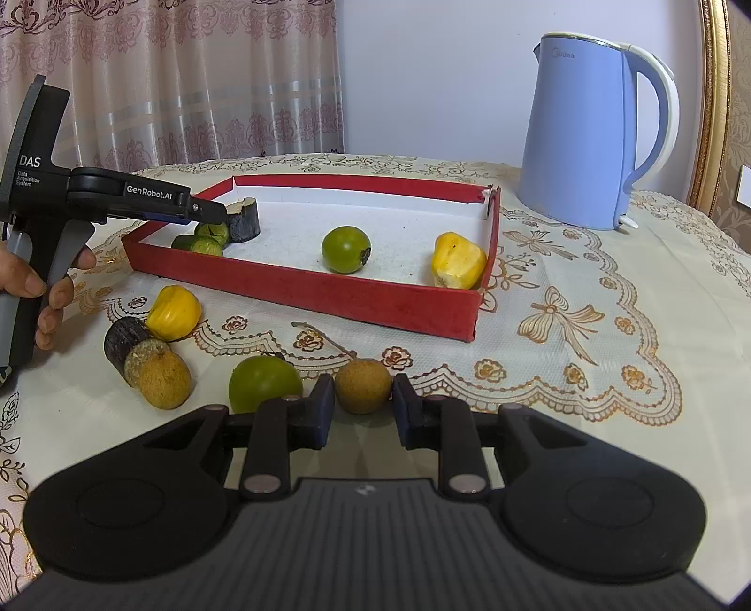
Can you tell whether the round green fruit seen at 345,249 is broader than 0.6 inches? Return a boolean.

true

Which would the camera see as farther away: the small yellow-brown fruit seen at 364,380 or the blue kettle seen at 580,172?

blue kettle

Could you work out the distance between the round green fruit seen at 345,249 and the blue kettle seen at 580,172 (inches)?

11.4

